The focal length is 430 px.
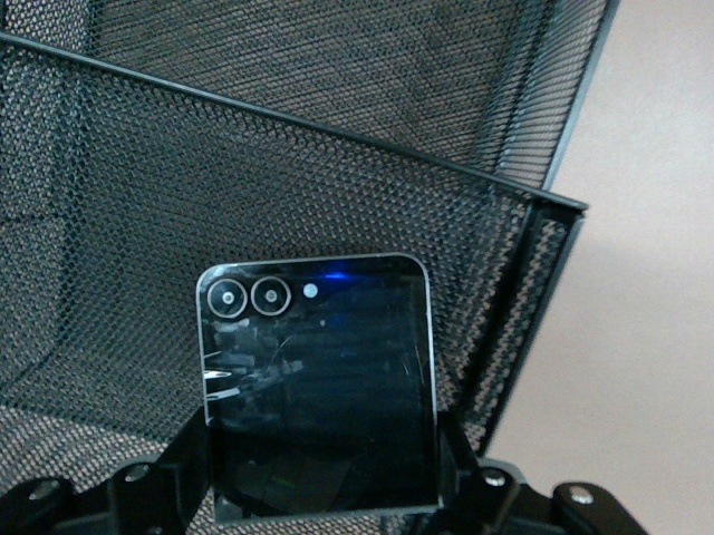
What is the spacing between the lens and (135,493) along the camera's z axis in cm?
10.4

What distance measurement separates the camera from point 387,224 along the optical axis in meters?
0.26

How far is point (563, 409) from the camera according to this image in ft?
1.03

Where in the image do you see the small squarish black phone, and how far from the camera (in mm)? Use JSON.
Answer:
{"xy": [318, 385], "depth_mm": 140}

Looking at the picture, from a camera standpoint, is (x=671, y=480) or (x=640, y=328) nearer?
(x=640, y=328)

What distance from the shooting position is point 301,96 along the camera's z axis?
0.845ft

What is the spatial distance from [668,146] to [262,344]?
10.84 inches

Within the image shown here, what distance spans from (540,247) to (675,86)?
20.2 centimetres

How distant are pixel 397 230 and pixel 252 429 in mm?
149

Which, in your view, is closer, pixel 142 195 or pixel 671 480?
pixel 142 195

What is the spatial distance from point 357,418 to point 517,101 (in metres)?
0.18

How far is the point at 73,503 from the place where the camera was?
105 mm

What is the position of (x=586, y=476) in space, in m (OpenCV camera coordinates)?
(0.174, 0.159, 0.328)

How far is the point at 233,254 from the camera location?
0.27 m

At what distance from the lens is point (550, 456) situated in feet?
1.06

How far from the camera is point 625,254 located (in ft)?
0.93

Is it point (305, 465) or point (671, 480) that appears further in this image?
point (671, 480)

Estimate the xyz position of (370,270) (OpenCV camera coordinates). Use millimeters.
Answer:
(4, 0, 140)
